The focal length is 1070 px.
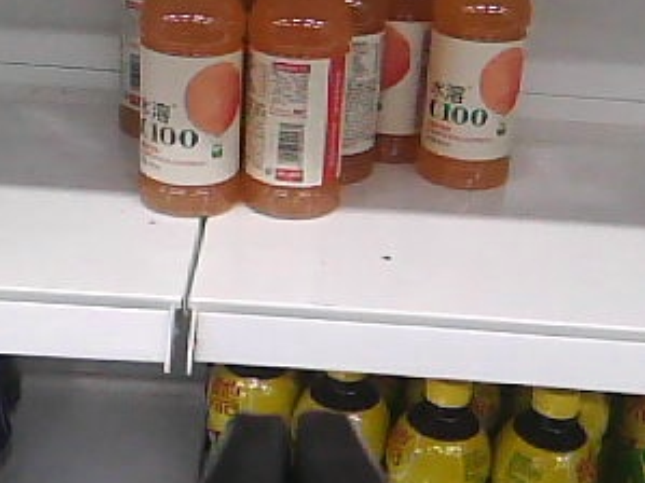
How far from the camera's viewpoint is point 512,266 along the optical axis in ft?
2.070

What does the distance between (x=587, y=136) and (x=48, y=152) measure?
0.409m

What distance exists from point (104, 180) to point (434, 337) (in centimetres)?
25.9

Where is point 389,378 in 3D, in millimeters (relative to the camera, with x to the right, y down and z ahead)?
(45, 93, 724)

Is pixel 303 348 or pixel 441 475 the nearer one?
pixel 303 348

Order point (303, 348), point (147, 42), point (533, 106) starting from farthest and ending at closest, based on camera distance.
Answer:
1. point (533, 106)
2. point (147, 42)
3. point (303, 348)

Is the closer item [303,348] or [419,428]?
[303,348]

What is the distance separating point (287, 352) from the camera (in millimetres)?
571

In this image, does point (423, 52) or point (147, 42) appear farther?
point (423, 52)

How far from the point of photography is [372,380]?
0.716m

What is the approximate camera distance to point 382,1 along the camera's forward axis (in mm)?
679

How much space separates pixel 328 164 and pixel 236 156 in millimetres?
58

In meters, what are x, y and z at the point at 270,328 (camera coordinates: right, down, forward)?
(-0.028, 0.047, 0.566)

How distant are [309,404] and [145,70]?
24.9cm

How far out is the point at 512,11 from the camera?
0.685m

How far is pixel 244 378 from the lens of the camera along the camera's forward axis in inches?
28.69

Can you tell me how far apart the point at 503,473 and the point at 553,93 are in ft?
1.059

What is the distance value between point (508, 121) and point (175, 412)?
43.0cm

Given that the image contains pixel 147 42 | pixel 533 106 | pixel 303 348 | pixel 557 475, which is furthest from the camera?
pixel 533 106

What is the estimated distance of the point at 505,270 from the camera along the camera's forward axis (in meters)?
0.625

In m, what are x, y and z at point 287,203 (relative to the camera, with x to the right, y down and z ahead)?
(-0.022, -0.023, 0.660)

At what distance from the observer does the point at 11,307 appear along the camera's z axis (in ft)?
1.829

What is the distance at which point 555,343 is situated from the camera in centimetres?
56.7
